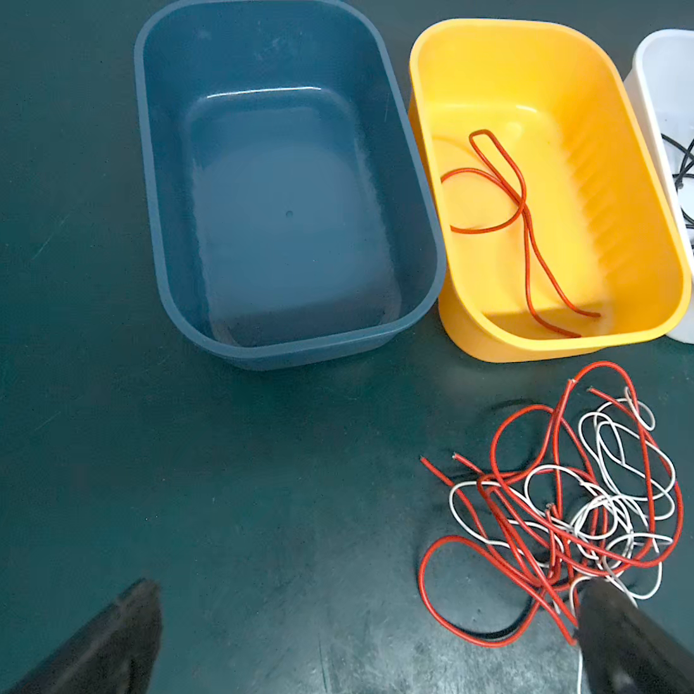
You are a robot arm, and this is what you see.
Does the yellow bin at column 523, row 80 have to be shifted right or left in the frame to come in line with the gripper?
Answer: Left.
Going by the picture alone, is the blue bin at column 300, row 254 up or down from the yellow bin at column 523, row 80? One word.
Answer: Down.
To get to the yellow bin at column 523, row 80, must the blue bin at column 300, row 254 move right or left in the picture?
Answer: Right.
